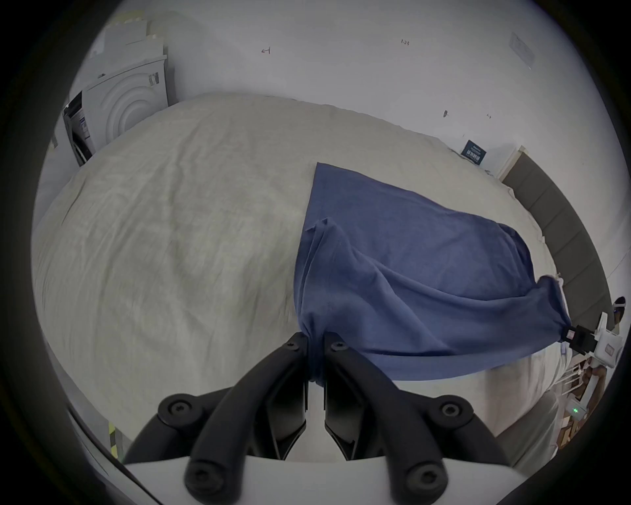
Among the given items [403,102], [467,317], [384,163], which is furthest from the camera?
[403,102]

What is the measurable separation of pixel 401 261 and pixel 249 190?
0.758ft

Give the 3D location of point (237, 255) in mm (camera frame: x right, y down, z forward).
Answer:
(-88, 2, 196)

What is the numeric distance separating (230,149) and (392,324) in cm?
39.7

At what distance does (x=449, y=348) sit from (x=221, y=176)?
0.40 metres

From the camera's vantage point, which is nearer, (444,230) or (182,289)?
(182,289)

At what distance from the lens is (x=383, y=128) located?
583 millimetres

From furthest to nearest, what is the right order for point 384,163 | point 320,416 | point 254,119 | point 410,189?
point 254,119 → point 384,163 → point 410,189 → point 320,416

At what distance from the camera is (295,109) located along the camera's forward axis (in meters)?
0.54

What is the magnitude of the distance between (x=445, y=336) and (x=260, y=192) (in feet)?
1.02

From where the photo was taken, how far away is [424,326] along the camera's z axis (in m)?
0.17

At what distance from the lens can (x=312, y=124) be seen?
452mm

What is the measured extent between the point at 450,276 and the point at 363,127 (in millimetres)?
558

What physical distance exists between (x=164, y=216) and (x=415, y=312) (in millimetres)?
348

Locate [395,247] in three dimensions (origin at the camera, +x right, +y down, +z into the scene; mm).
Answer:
(103, -7, 230)

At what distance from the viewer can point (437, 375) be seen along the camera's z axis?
14.4 centimetres

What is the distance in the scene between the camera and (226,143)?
1.059 feet

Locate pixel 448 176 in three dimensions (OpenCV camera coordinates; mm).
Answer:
(410, -237, 449)

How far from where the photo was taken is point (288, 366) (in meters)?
0.07

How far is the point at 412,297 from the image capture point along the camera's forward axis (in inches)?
7.61

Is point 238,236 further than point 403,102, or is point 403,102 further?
point 403,102

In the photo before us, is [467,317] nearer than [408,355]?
No

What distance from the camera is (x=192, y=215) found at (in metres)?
0.21
